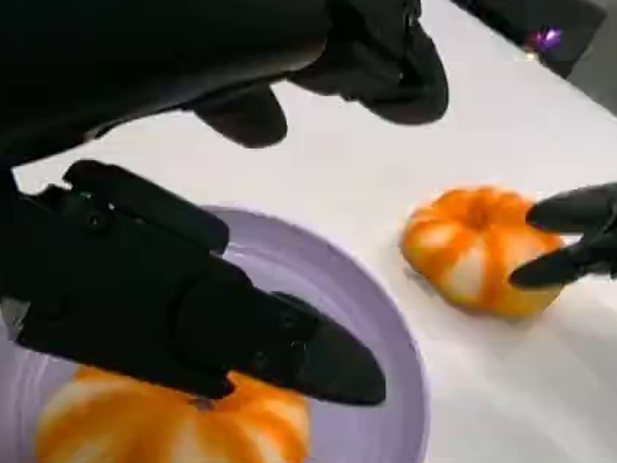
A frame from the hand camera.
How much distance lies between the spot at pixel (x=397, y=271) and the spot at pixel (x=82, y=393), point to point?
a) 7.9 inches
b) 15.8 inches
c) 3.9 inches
a)
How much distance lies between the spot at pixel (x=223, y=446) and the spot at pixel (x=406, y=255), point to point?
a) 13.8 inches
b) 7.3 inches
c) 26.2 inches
b)
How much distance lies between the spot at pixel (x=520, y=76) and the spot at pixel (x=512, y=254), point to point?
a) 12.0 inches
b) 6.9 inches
a)
